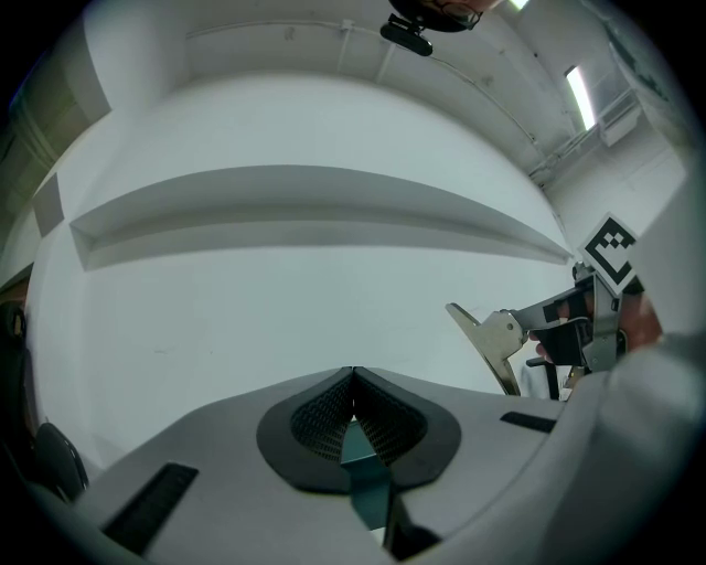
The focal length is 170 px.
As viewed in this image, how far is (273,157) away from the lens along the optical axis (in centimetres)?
37.2

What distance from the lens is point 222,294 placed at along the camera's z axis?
1.304 feet

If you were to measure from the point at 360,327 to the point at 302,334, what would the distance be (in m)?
0.163

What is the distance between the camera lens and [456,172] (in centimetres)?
60.5

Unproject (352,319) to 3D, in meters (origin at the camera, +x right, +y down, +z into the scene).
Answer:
(-0.001, 0.104, 0.474)

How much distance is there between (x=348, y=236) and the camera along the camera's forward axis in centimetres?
55.9

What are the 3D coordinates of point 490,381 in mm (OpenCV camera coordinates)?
(595, 423, 535)

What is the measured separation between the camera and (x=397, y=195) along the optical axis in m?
0.554

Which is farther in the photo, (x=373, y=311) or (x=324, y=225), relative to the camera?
(x=324, y=225)

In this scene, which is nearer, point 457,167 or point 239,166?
point 239,166

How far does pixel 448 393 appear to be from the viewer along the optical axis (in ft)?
0.219

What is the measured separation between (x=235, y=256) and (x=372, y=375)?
20.58 inches

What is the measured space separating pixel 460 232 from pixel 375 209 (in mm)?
491

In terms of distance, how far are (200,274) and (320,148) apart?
20.75 inches

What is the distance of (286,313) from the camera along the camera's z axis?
1.415 feet

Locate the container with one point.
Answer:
(359, 448)

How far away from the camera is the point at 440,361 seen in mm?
503

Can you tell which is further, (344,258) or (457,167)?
(457,167)
